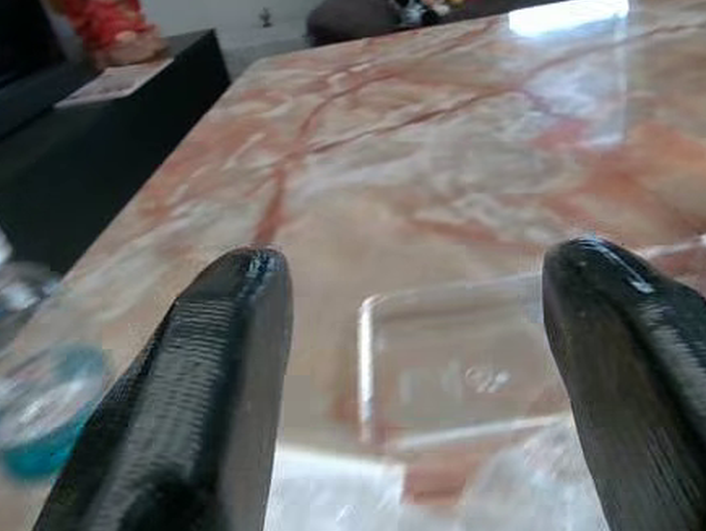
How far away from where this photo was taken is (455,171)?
1.461ft

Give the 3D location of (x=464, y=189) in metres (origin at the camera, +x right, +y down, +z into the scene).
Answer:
(0.072, -0.049, 0.419)

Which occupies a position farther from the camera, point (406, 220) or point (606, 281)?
point (406, 220)

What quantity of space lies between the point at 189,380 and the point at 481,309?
10.30 inches

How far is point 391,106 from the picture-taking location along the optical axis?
0.589m

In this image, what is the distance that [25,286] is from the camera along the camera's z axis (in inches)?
8.92

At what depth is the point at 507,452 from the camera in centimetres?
24.1

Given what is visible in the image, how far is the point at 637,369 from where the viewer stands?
6.9 cm

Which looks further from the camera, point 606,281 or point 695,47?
point 695,47

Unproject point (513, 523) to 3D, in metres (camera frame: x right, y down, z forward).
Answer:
(0.052, 0.083, 0.217)

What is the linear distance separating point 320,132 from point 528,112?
0.585 feet

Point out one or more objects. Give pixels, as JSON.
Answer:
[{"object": "clear plastic tray", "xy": [490, 358]}]

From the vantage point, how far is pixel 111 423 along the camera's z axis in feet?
0.203

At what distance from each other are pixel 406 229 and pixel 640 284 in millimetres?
315

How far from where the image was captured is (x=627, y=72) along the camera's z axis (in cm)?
53.1

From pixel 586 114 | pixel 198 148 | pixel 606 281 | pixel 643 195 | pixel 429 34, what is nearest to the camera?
pixel 606 281

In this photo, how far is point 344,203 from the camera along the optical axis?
443 millimetres

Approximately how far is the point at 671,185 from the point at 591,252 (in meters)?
0.313
